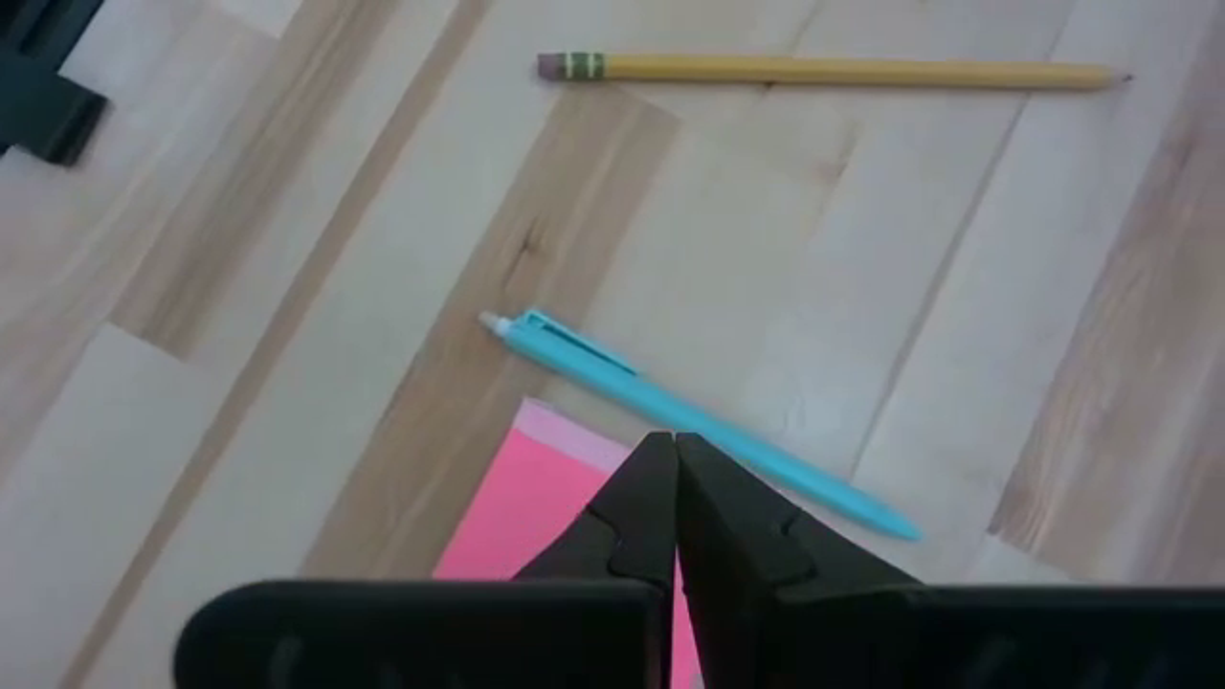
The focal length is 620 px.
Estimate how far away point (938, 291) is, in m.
0.194
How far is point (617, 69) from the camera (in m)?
0.194
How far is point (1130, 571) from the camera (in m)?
0.188
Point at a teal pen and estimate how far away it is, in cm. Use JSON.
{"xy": [538, 337], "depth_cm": 18.3}
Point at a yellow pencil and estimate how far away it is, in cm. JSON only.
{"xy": [559, 66], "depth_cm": 19.3}
